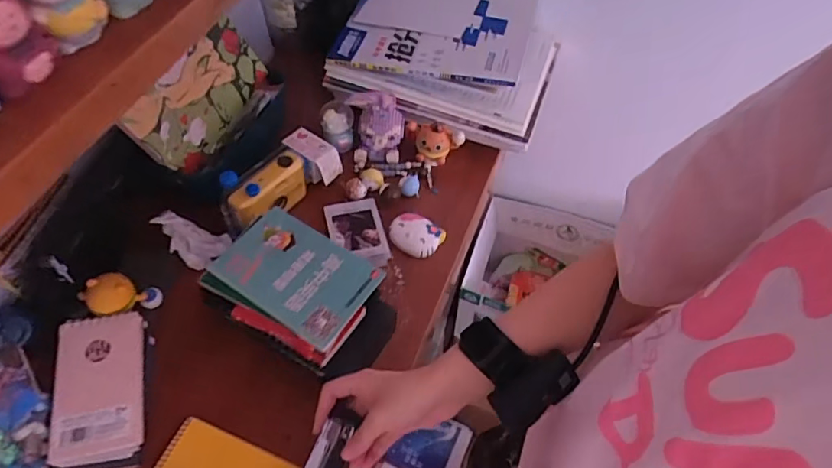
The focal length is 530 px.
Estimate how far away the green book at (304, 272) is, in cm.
51.9
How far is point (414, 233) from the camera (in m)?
0.635
